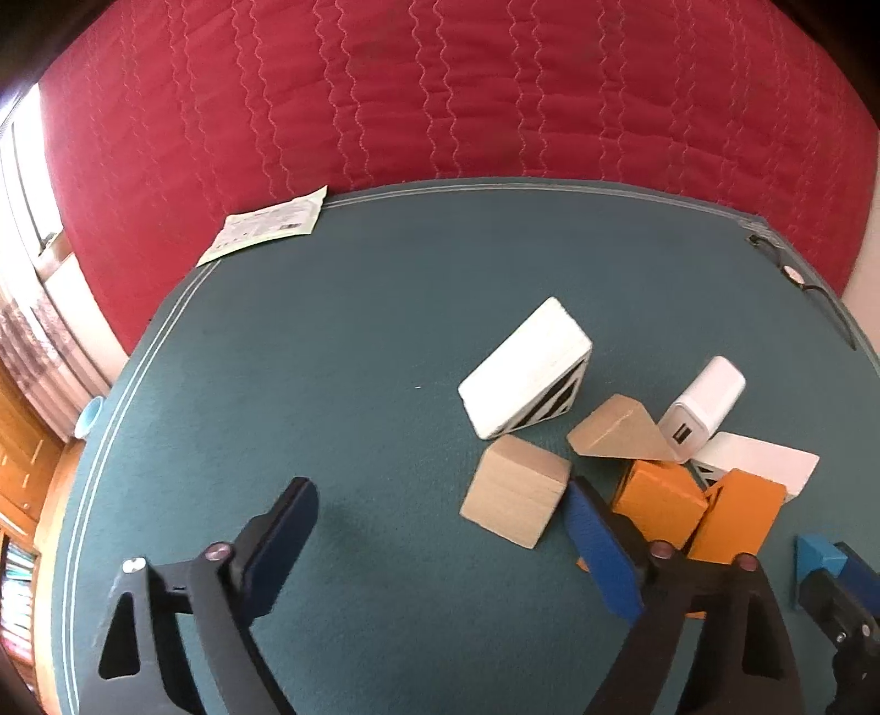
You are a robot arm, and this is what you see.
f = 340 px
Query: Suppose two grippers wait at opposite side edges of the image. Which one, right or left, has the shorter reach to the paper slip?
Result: left
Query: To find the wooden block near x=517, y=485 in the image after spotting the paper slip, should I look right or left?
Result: right
